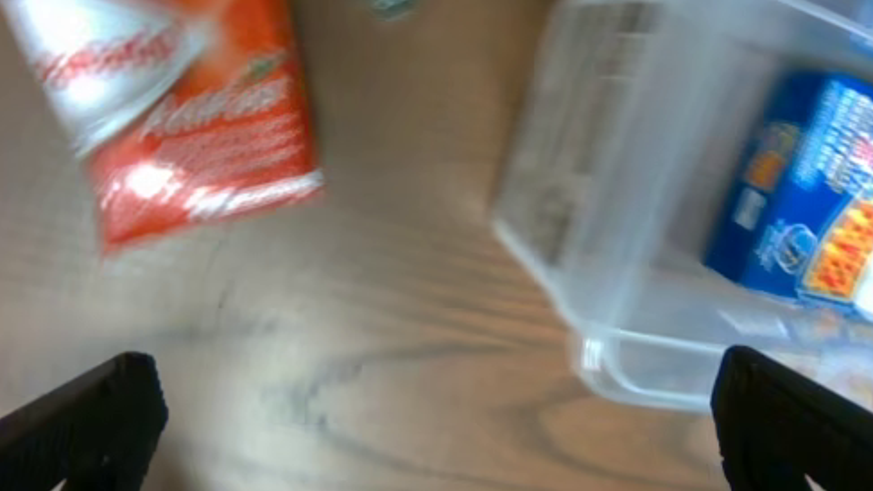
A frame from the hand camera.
Q: Teleop check — nudging the hand 200 mm forward, would it still be short of the packet at 155,27?
A: no
Q: is the packet at 155,27 more right than the gripper fingers
A: no
